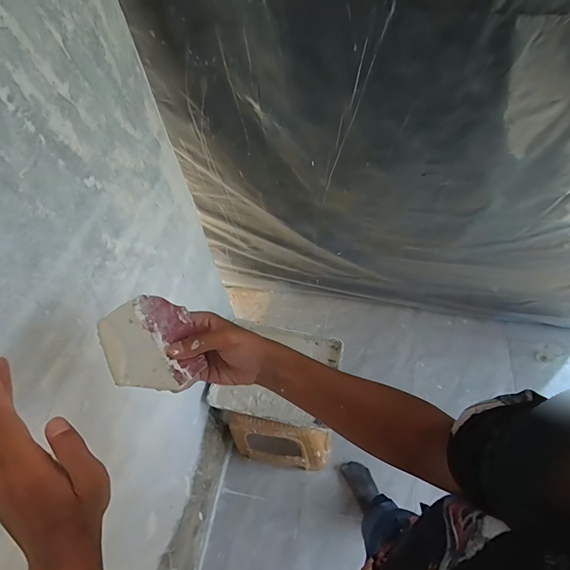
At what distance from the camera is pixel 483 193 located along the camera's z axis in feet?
2.548

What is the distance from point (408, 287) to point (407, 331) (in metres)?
0.301

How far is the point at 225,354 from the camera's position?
385 mm

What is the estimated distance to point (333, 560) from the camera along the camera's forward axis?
3.842 feet

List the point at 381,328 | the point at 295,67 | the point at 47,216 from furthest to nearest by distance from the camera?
the point at 381,328, the point at 295,67, the point at 47,216

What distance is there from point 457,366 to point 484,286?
1.187 feet

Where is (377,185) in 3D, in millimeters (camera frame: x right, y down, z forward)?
(219, -237, 859)

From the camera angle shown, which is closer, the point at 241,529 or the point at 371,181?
the point at 371,181

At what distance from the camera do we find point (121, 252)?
56.4cm

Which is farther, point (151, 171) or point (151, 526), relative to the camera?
point (151, 526)

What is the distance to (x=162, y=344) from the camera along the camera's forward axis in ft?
1.198

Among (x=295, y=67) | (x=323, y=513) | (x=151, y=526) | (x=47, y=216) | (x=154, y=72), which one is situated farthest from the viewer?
(x=323, y=513)

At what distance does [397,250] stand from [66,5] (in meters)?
0.987

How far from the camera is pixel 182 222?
0.748 m

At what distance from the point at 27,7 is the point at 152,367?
38.3cm

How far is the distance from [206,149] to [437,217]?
60.0cm

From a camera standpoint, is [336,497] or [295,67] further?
[336,497]

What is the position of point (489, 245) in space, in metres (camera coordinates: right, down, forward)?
(0.571, -0.112, 1.015)

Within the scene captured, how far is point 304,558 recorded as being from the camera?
1195mm

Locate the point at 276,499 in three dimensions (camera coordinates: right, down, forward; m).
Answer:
(-0.031, 0.765, 1.293)

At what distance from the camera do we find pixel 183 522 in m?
0.998

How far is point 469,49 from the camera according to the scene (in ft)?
1.777

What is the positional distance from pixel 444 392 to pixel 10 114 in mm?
1545
